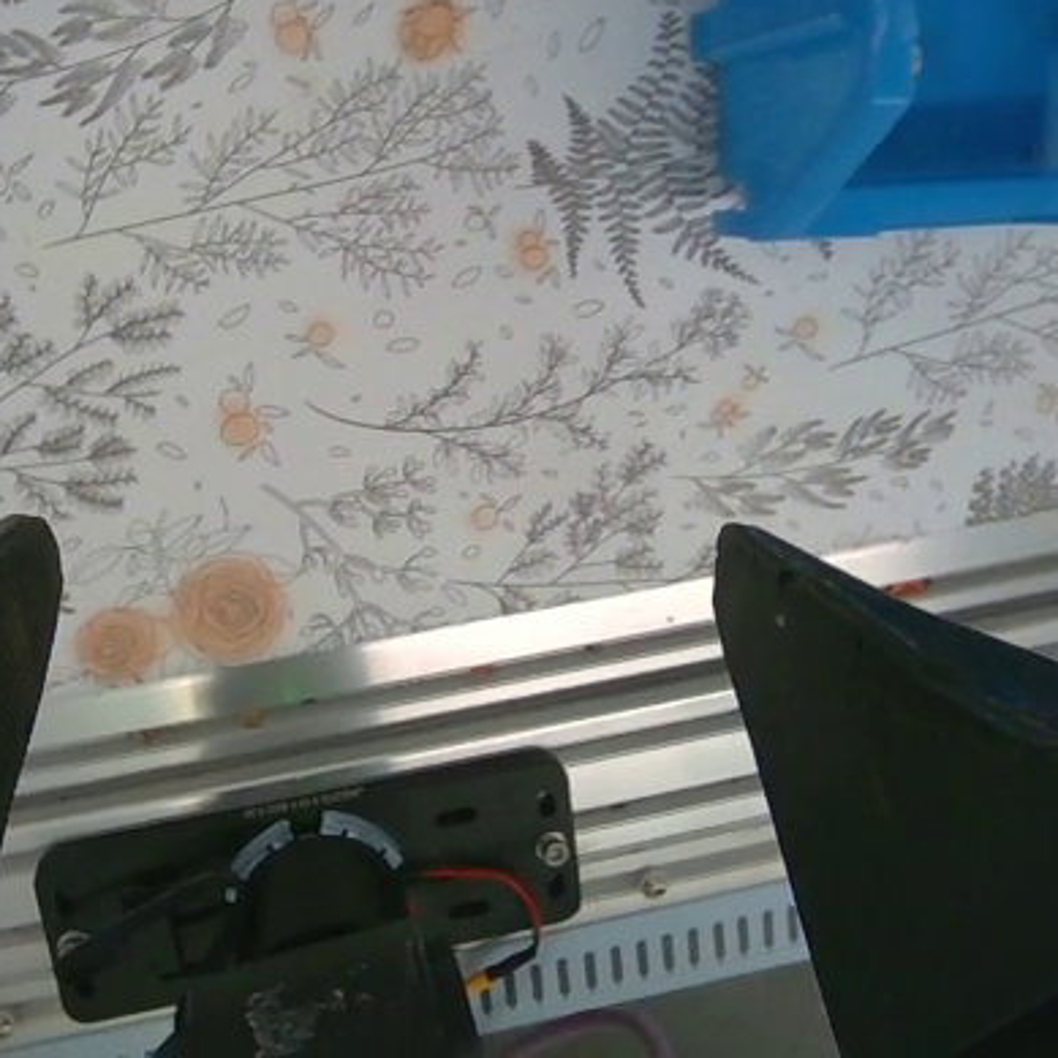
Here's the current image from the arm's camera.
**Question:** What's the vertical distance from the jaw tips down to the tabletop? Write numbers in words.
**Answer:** Twenty-two centimetres

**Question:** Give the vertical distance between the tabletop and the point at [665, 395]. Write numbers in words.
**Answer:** Zero centimetres

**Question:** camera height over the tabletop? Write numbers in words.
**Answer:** Thirty-six centimetres

